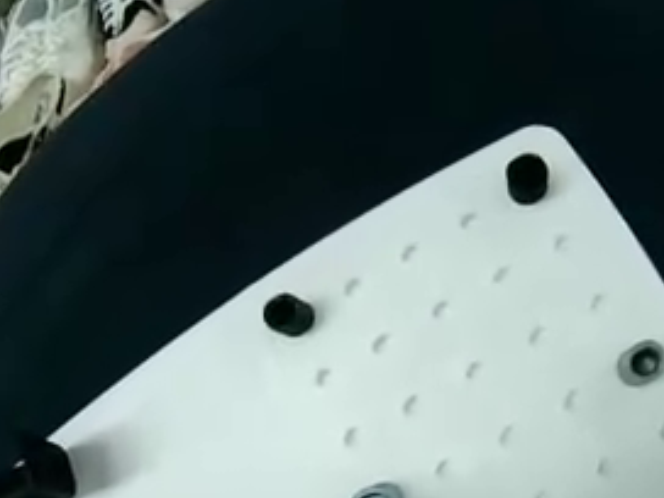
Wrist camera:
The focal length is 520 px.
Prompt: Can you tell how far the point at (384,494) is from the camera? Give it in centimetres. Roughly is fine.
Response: Close to 12 cm.

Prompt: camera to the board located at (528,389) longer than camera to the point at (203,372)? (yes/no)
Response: No.

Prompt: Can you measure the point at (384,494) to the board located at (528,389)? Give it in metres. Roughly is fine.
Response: Approximately 0.05 m.

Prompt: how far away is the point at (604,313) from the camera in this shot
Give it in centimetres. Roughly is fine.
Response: 13 cm.

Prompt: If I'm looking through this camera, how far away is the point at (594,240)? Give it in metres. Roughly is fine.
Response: 0.13 m, roughly.

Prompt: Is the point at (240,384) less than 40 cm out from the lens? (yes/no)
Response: Yes.

